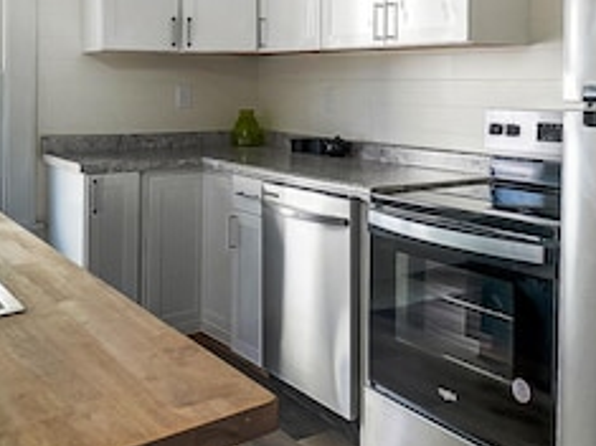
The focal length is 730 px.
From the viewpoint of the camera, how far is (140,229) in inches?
142

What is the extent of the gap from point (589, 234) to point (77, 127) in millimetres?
3037

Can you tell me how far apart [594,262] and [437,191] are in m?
0.89

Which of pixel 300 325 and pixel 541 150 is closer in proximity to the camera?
pixel 541 150

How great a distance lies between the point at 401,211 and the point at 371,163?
1.12 meters

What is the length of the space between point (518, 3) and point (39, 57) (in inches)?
96.1

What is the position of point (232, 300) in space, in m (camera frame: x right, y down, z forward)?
(-0.28, 0.33, 3.49)

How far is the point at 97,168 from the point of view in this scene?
347 centimetres

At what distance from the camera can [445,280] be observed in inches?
85.2

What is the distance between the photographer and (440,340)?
2.21 metres

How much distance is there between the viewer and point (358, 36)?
2993mm

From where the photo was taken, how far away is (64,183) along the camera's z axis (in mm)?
3705

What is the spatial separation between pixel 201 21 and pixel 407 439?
2.37 meters

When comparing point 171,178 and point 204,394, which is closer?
point 204,394

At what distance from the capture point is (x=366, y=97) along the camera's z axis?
139 inches

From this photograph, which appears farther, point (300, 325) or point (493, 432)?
point (300, 325)

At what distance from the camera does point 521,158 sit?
248cm

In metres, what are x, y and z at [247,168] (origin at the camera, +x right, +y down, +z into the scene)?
(-0.20, -0.25, 3.23)

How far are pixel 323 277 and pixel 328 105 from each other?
4.39ft

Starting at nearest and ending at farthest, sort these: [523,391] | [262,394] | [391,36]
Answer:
[262,394] → [523,391] → [391,36]

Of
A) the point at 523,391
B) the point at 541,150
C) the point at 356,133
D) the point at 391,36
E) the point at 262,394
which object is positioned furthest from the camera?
the point at 356,133

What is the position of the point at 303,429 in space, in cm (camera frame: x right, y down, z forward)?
(4, 76, 291)

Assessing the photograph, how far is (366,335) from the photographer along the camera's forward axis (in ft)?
8.44
